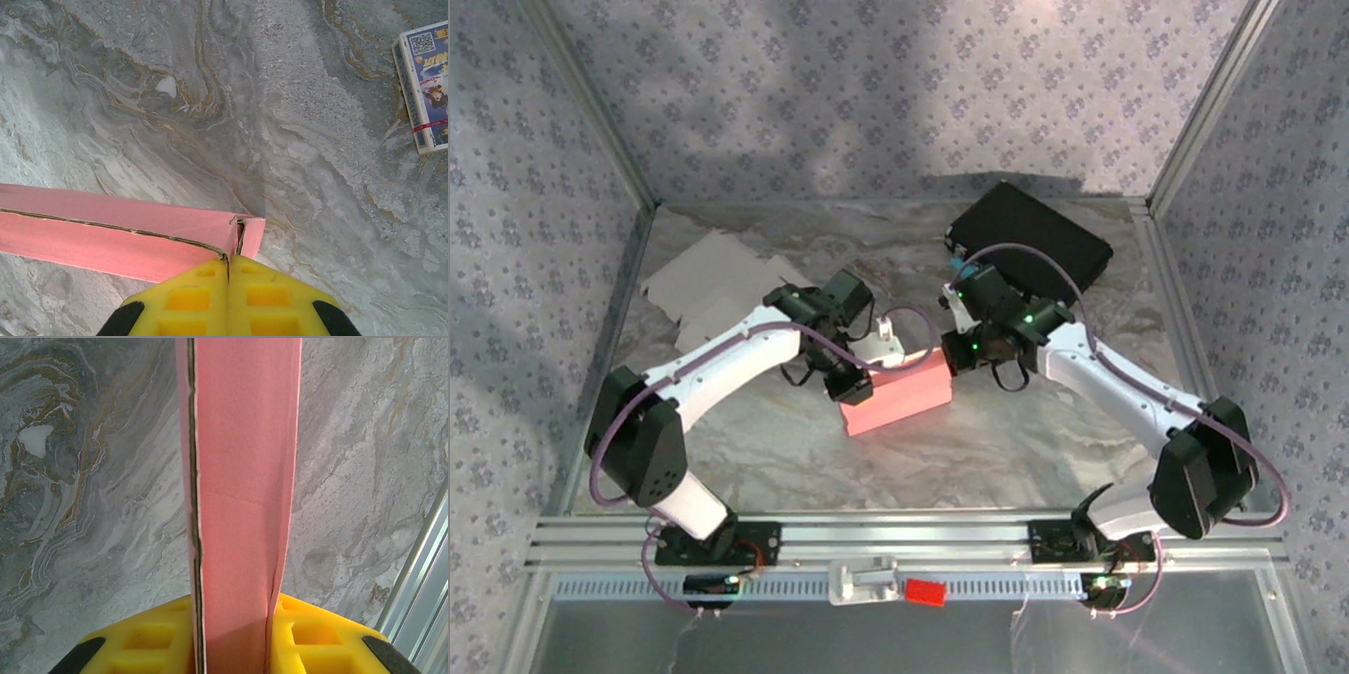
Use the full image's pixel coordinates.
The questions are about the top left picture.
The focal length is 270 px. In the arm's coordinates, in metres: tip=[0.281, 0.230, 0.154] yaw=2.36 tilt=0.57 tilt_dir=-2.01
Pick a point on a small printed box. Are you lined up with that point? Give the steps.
Small printed box: at (425, 85)
Where the gripper would land: (261, 226)
Offset right in the picture ≈ 0.120 m
Offset up in the picture ≈ 0.101 m
Picture right, in the arm's axes = (cos(yaw), sin(yaw)) = (cos(2.36), sin(2.36)) = (-0.710, 0.704)
Picture up, in the arm's axes = (-sin(yaw), cos(yaw)) = (-0.704, -0.710)
Move = offset right × picture right + offset up × picture up = 0.120 × (-0.710, 0.704) + 0.101 × (-0.704, -0.710) = (-0.156, 0.013) m
New position = tip + move = (0.281, 0.230) + (-0.156, 0.013) = (0.125, 0.243) m
Distance to move = √((-0.156)² + 0.013²) = 0.157 m
Lined up (within 0.02 m)? 0.157 ≥ 0.02, so no
